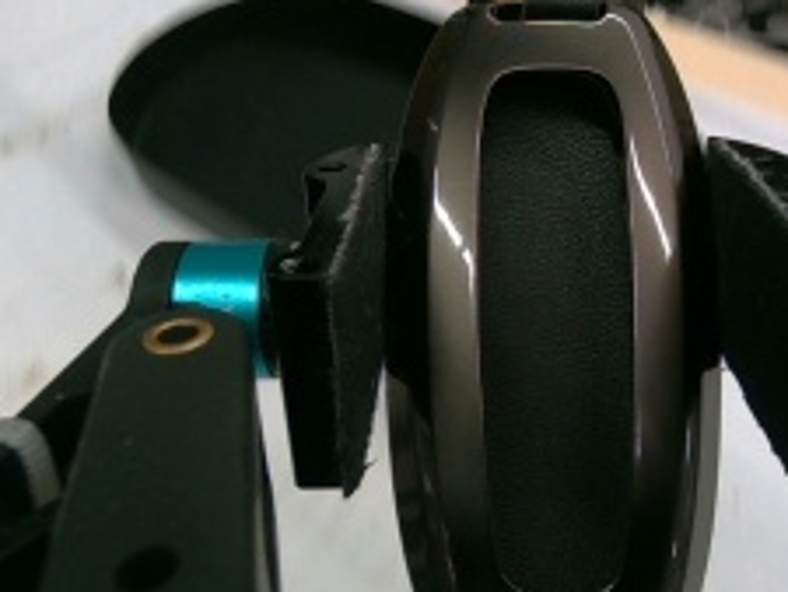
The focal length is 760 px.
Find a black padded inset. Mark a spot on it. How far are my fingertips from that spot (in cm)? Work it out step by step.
Where the fingertips would meet: at (545, 289), depth: about 11.2 cm
Black padded inset: at (541, 334), depth: about 9.4 cm
Forward = object depth - fingertip depth = 9.4 - 11.2 = -1.8 cm
Right of the fingertips: about -0.2 cm
Down from the fingertips: about 0.5 cm
Total distance = sqrt(forward^2 + right^2 + down^2) = sqrt((-1.8)^2 + (-0.2)^2 + 0.5^2) = 1.9 cm
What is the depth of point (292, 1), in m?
0.41
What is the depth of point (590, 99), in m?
0.10
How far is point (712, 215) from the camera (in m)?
0.10
